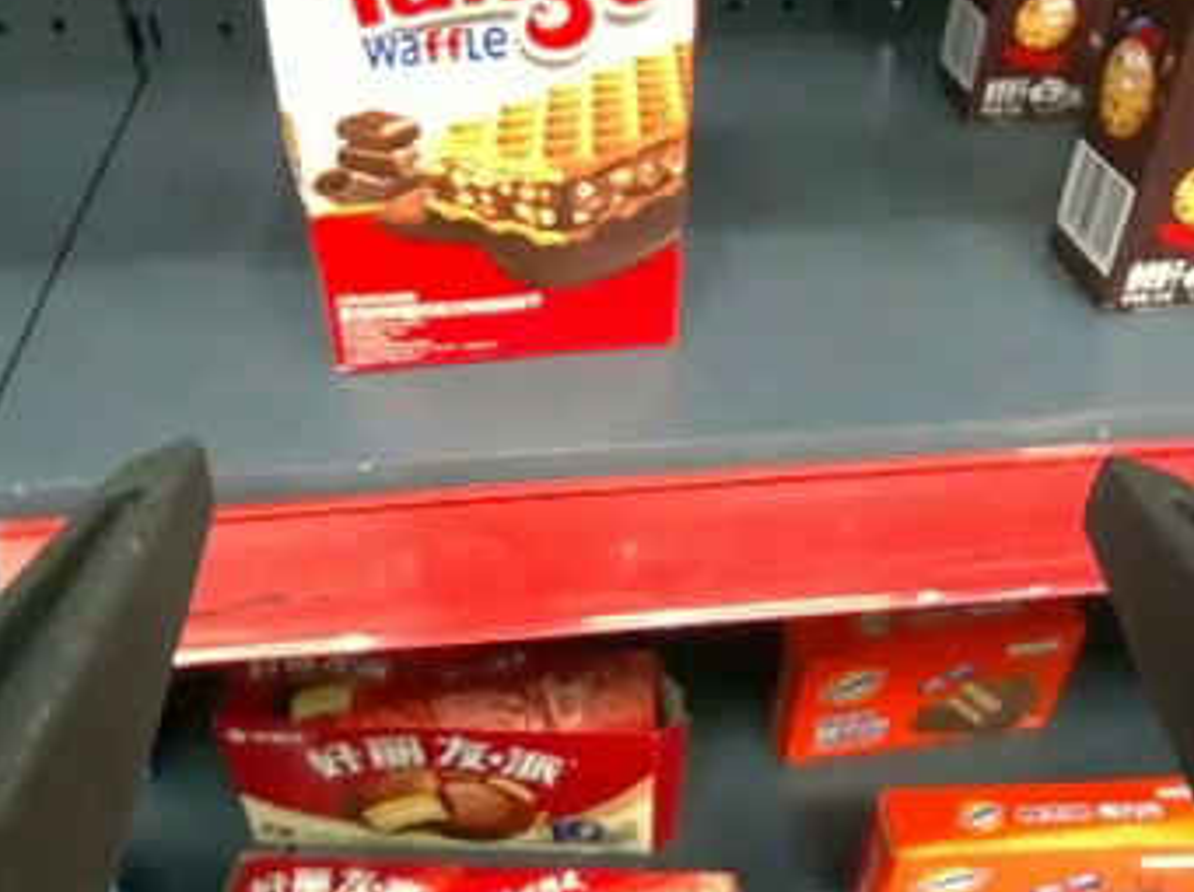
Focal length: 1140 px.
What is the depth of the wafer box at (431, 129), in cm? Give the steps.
Real size ≈ 10.6 cm
Edge pixels: (285, 129), (691, 129)
Apparent size = 691 - 285 = 406 px
Distance from the camera = focal length * real size / apparent size = 1140 * 10.6 / 406 = 29.8 cm
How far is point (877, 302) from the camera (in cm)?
34.0
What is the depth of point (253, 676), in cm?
61.3
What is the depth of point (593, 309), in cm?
32.2
